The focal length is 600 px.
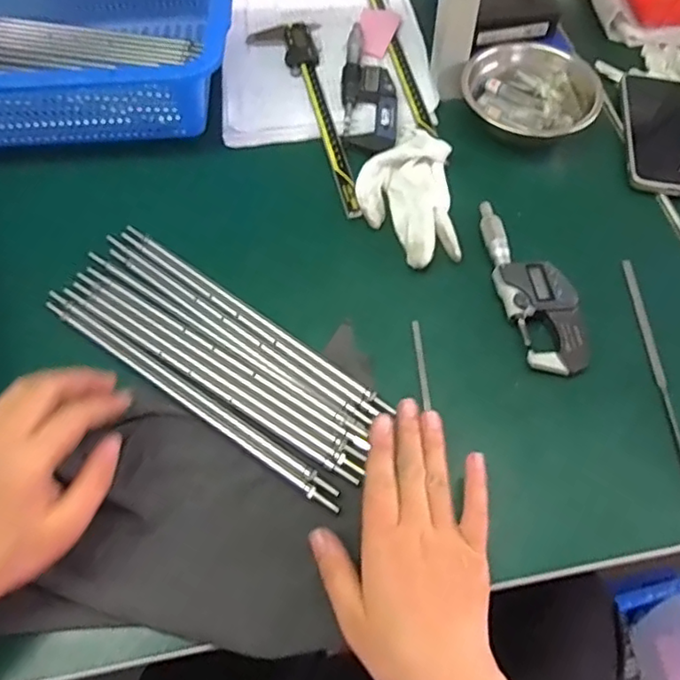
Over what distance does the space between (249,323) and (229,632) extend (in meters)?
0.203

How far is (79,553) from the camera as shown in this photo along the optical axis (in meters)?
0.400

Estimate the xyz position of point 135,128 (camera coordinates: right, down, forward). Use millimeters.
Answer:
(-189, -200, 550)

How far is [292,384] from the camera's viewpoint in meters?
0.453

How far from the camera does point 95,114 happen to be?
0.535m

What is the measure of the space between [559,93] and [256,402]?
0.403m

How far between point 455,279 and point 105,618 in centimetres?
32.8

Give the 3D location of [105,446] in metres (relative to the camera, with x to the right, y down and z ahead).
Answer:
(-0.139, 0.059, 0.387)

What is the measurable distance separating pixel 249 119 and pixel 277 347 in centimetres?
25.0

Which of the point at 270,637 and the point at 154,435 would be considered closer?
the point at 270,637

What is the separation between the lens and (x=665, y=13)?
600mm

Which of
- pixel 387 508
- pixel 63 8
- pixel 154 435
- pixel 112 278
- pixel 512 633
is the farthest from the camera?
pixel 63 8

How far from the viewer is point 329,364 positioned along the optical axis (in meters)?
0.463

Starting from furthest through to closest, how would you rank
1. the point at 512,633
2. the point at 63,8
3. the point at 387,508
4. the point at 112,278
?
the point at 63,8, the point at 512,633, the point at 112,278, the point at 387,508

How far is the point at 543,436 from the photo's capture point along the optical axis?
1.425 ft

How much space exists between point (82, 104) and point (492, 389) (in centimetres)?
42.7

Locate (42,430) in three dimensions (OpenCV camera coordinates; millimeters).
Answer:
(-165, 46, 360)

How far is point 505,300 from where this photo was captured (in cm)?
46.4

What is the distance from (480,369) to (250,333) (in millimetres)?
176

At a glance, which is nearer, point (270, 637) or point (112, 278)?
point (270, 637)

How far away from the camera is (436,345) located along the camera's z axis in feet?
1.532

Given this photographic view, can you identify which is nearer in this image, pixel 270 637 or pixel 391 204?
pixel 270 637

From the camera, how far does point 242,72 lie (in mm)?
610
